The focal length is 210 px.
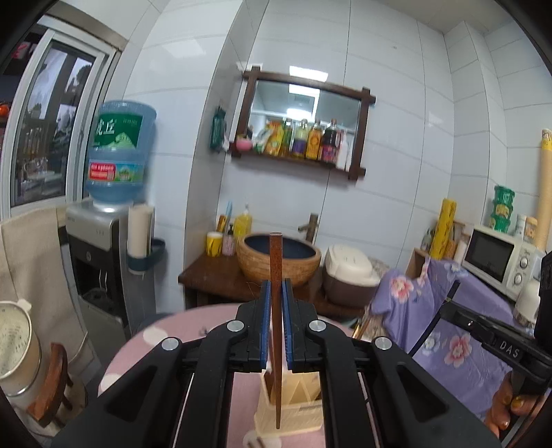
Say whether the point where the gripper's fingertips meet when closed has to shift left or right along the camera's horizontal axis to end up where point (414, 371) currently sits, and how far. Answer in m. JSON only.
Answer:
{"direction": "right", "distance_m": 0.045}

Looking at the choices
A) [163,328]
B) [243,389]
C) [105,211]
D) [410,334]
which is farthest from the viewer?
[410,334]

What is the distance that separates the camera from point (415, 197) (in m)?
1.12

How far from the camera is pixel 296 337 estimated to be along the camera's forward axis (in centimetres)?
7.3

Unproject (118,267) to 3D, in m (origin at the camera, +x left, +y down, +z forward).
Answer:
(0.566, 0.131, 0.597)

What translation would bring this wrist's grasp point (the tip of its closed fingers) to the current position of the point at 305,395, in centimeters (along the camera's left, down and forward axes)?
(-4.9, 24.0, 14.2)

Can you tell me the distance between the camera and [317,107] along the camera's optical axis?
104.4 cm

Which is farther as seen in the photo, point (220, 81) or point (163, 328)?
point (220, 81)

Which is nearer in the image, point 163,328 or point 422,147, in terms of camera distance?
point 163,328

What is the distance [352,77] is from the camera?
0.97 m

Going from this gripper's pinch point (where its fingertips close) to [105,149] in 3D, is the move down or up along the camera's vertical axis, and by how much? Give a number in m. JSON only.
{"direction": "up", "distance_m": 0.317}

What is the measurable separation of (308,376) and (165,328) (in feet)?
1.37

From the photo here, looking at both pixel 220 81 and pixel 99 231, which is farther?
pixel 220 81

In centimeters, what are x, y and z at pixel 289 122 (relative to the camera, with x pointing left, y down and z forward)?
(-6.7, -57.3, 101.1)

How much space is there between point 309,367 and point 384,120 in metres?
1.36

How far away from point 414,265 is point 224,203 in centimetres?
128.2

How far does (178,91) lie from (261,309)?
3.118 ft

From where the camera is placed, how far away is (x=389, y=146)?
3.489 feet

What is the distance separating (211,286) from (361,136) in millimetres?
1077

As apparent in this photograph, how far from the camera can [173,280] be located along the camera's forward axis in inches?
34.48

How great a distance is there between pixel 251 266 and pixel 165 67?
1.00m

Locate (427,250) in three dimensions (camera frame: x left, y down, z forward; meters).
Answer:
(-0.967, 0.125, 1.104)

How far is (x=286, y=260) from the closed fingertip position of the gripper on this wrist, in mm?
679

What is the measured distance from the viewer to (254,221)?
1.21 metres

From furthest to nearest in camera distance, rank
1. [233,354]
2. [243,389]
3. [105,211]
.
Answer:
[105,211]
[243,389]
[233,354]

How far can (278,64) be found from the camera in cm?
98.3

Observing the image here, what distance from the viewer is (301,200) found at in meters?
1.17
